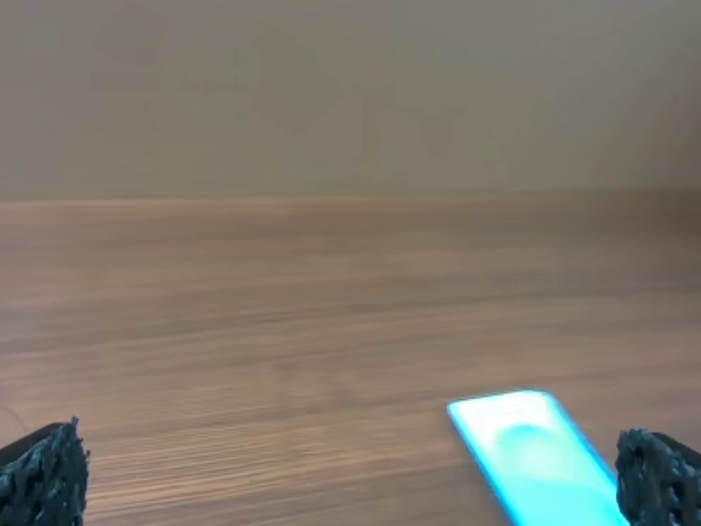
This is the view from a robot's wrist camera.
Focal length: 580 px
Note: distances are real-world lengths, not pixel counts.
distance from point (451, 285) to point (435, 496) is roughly 22.7 centimetres
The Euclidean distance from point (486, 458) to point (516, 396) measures 6.0 centimetres.
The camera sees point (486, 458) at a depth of 33.0 centimetres.
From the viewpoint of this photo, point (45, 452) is 8.5 centimetres away.
